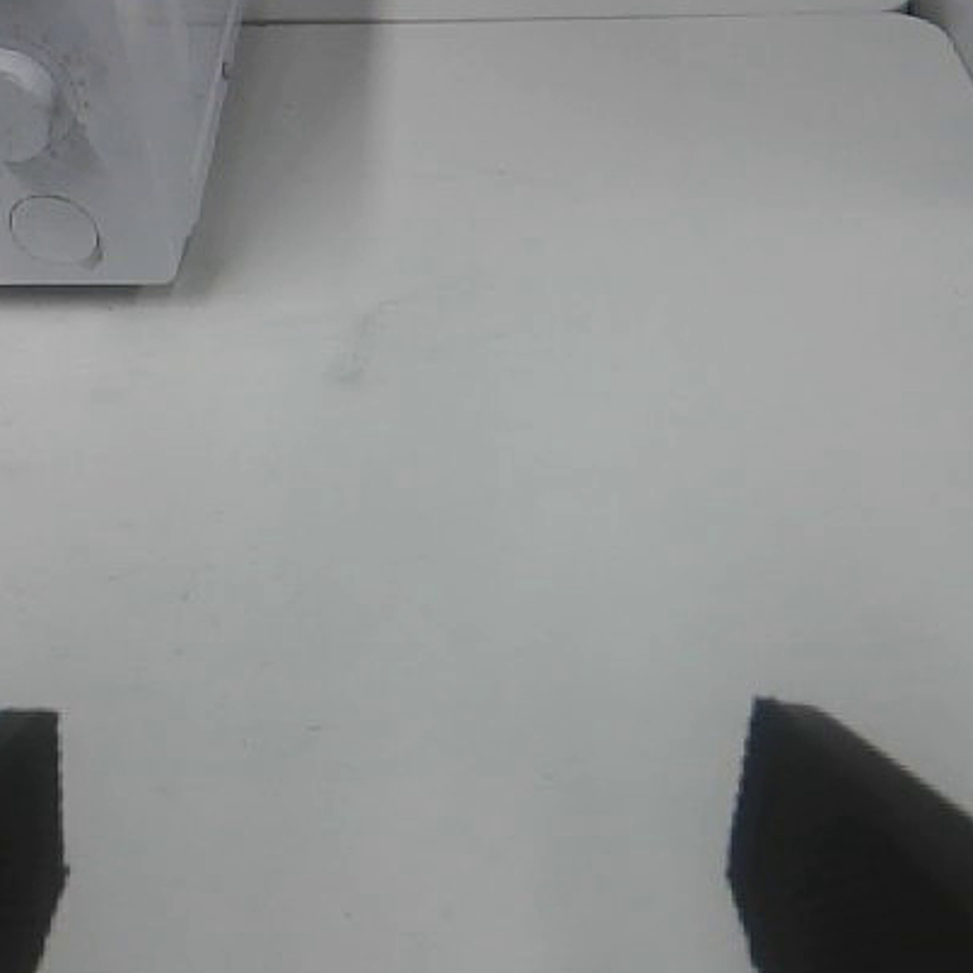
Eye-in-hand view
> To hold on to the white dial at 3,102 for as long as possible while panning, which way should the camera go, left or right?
Left.
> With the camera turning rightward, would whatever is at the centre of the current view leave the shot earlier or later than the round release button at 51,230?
Later.
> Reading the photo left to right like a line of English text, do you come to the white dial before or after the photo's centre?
Before.
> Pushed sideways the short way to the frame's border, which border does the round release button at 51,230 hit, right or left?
Left.
